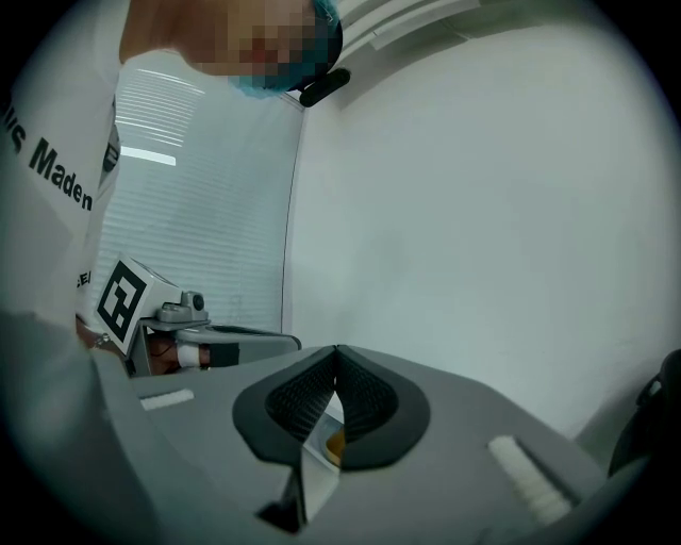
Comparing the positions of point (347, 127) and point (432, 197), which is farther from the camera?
point (347, 127)

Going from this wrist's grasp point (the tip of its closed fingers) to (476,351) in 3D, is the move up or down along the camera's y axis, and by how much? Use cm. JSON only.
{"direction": "down", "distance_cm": 21.3}

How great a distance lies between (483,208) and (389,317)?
541 mm

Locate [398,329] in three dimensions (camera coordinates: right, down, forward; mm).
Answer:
(226, 233, 591)

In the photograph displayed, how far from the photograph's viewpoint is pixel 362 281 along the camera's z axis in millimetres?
736

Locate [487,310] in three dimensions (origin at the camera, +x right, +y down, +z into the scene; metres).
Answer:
(0.467, 0.128, 0.398)

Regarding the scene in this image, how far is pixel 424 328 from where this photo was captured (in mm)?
528

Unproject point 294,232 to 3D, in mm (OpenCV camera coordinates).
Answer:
(-221, -178, 733)

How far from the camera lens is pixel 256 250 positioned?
0.629 meters

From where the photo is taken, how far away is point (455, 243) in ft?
1.613

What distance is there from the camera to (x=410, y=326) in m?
0.563

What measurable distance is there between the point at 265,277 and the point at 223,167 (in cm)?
50.8

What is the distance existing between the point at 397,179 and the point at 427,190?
0.540ft

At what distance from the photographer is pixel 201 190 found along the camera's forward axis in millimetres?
462

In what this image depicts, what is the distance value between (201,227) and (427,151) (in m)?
0.984

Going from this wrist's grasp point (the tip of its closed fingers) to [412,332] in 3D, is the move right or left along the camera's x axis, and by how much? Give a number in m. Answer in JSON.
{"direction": "right", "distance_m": 0.275}

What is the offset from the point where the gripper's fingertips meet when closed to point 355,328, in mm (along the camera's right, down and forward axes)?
(77, 218, 613)

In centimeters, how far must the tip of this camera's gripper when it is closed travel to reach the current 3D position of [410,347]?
57.1

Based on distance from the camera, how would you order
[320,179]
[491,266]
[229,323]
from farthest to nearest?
[320,179] → [229,323] → [491,266]

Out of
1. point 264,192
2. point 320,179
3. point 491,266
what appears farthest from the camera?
point 320,179

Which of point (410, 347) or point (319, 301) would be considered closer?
point (410, 347)

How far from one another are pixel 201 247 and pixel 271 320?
407 mm

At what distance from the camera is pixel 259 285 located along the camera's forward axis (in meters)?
0.625

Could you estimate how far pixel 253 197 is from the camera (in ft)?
2.042

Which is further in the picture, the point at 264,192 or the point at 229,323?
the point at 264,192

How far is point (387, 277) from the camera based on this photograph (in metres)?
0.655

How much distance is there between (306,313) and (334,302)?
15.7 centimetres
